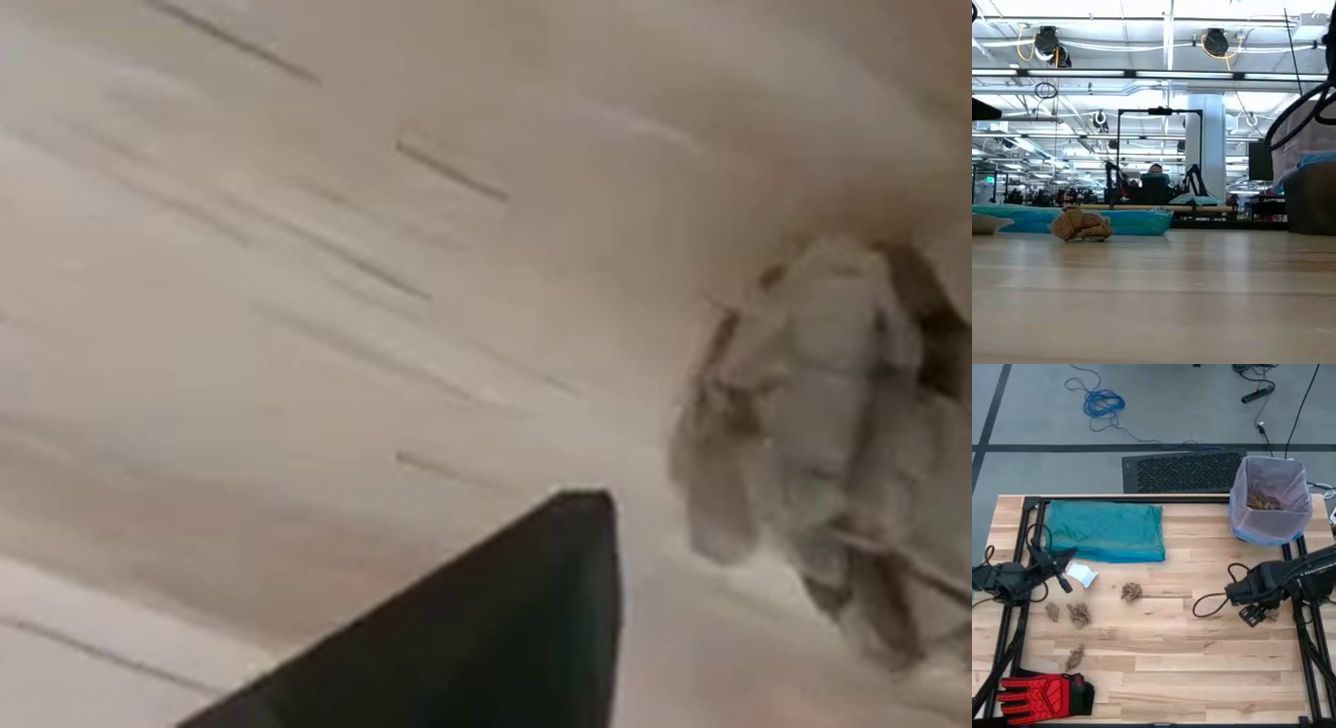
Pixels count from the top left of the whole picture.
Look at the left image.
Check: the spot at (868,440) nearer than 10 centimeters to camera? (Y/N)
N.

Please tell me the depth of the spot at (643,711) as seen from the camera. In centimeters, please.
Around 19.0 centimeters.

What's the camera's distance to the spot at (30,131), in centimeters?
Around 14.6 centimeters.

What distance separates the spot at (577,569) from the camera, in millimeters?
Around 98 millimeters.

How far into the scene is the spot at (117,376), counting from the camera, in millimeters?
Around 162 millimeters.

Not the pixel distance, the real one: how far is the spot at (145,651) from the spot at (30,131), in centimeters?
Around 6.7 centimeters.

